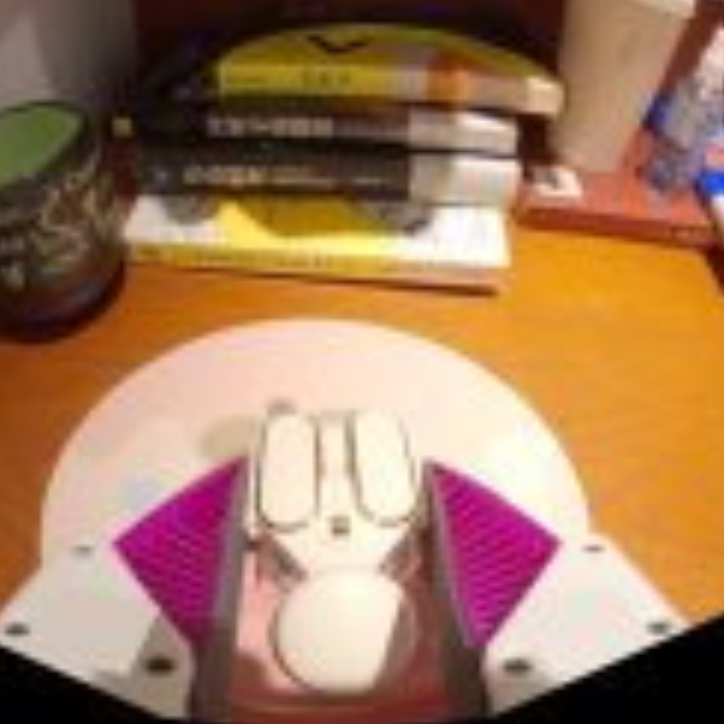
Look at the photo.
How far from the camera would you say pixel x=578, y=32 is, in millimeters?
258 millimeters.
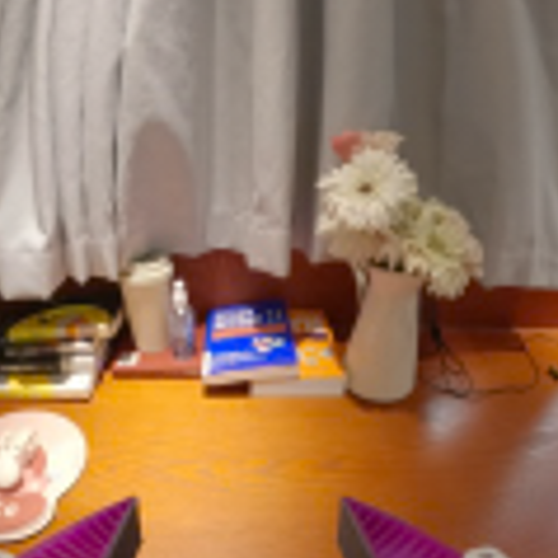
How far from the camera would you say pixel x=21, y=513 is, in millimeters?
355 millimeters.
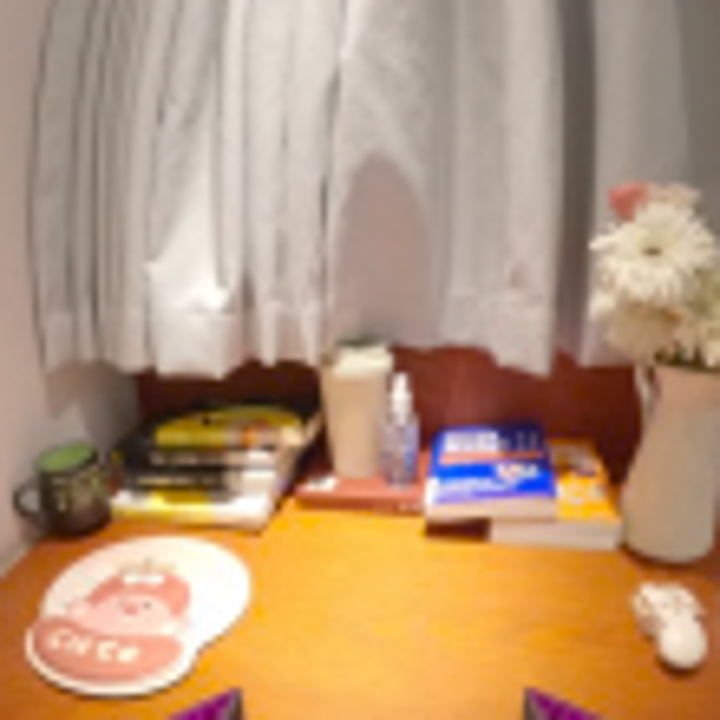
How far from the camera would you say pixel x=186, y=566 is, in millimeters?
565 millimeters.
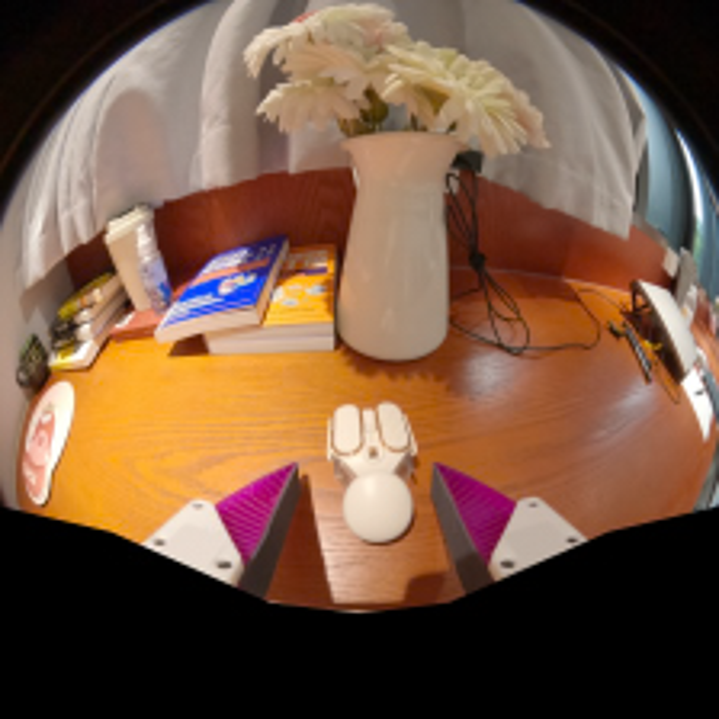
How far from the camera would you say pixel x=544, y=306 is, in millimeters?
388 millimeters.
